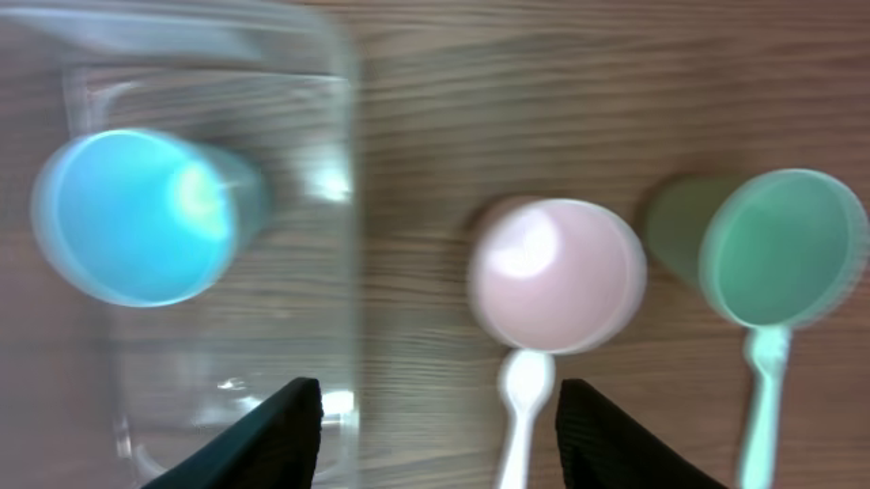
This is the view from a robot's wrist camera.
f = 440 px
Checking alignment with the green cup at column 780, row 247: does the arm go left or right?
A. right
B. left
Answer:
A.
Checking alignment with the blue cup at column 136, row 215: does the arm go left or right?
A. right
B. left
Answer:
B.
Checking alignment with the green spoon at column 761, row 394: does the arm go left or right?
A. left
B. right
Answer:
B.
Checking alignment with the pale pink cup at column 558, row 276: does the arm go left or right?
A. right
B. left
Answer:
A.
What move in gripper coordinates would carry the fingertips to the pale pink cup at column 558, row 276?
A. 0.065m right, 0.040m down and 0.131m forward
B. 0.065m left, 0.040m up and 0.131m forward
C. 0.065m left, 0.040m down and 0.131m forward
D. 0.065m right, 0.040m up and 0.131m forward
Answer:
A.
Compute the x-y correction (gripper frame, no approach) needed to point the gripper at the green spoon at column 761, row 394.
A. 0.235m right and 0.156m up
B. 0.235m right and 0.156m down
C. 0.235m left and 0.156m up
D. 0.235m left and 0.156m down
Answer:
B.
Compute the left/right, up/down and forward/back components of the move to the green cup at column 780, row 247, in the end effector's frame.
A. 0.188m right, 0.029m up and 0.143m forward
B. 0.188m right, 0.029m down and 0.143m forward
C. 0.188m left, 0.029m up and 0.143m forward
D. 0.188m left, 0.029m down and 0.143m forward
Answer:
B.
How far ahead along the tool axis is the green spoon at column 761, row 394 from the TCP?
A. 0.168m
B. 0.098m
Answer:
A.
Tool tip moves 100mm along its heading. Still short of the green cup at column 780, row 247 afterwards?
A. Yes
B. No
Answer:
A.
